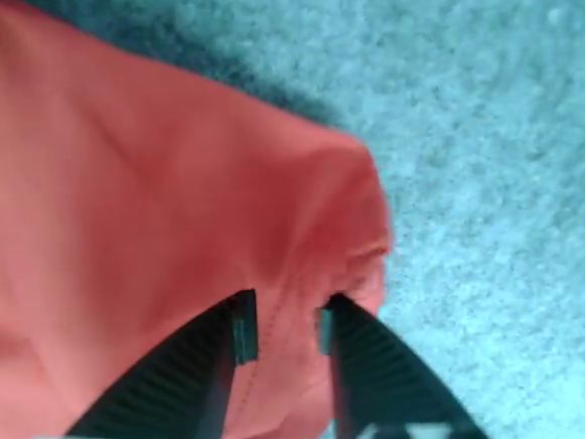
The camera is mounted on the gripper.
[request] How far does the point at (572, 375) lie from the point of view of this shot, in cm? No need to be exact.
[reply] Around 17 cm
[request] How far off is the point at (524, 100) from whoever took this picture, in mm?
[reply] Around 109 mm
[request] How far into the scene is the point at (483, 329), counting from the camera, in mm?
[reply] Around 153 mm
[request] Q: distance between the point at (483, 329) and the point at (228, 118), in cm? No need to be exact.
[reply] Around 11 cm
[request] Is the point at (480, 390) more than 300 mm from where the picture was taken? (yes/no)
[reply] No
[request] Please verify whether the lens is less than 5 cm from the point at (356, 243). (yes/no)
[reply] No
